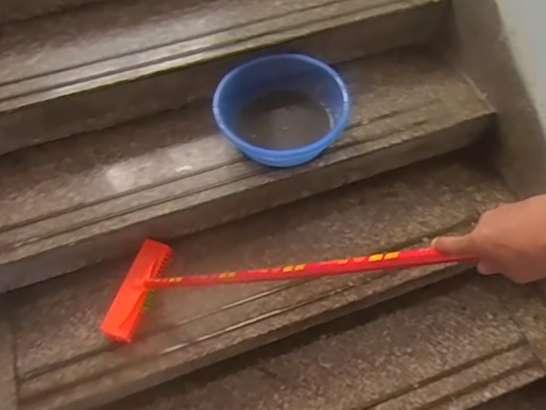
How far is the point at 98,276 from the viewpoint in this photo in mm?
1141

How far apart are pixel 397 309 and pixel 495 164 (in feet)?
1.510

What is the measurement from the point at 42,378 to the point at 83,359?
8.4 centimetres

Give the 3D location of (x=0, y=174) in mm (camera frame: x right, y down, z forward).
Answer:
(-637, -70, 1100)

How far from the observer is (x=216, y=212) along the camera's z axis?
1102 millimetres

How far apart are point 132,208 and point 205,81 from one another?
36.9 cm

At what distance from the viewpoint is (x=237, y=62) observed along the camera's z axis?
1.141 m

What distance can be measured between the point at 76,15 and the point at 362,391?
115.8cm

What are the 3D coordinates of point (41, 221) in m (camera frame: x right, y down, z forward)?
(-0.509, 0.037, 1.034)

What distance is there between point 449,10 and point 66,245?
1.075 m

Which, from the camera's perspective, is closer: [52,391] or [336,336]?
[52,391]

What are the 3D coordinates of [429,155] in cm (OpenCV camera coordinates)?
(41.8, -13.1, 122.6)

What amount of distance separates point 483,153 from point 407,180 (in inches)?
8.01

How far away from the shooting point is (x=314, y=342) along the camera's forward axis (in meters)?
1.171

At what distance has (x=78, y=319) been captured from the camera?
1.080 meters

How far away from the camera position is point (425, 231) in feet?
3.790

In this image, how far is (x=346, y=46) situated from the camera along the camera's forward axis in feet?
4.106

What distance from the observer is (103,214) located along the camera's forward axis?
105.2 cm

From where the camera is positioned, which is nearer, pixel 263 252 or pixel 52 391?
pixel 52 391

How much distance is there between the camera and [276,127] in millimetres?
1188

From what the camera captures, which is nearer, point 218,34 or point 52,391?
point 52,391
